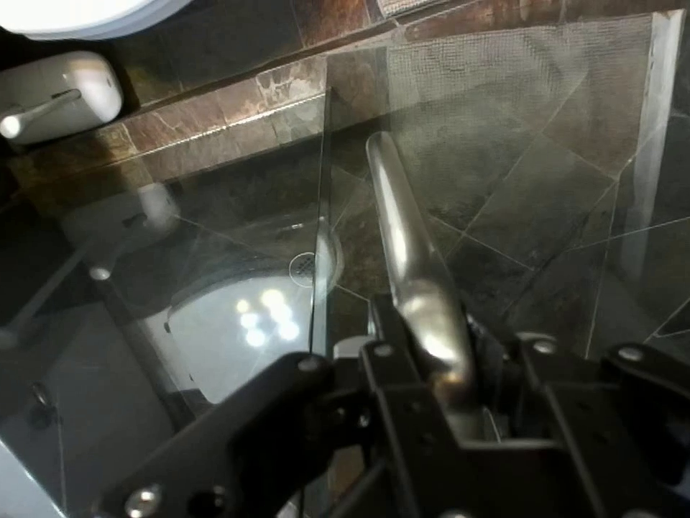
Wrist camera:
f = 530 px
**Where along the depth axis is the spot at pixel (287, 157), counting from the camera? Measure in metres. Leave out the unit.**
1.162

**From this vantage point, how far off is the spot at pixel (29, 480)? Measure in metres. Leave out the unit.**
0.741

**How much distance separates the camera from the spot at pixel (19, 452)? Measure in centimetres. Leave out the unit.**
73.0

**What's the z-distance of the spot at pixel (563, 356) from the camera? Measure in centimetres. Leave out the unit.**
12.7

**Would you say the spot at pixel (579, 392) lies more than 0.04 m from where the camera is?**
yes

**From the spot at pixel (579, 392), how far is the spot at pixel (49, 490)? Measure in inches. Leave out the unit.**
34.6

